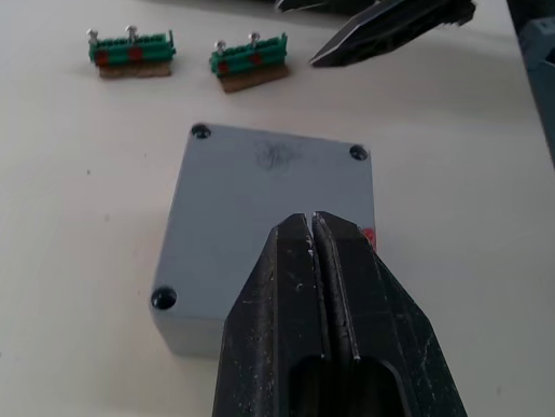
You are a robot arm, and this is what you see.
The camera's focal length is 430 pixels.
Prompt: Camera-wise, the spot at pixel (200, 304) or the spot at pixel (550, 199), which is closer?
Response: spot at pixel (200, 304)

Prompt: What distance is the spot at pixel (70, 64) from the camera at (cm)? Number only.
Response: 24.5

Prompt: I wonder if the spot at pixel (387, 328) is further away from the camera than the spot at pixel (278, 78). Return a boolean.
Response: false

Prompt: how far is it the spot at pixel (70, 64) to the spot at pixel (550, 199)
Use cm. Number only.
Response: 29.1

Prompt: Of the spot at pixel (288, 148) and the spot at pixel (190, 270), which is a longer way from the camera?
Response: spot at pixel (288, 148)

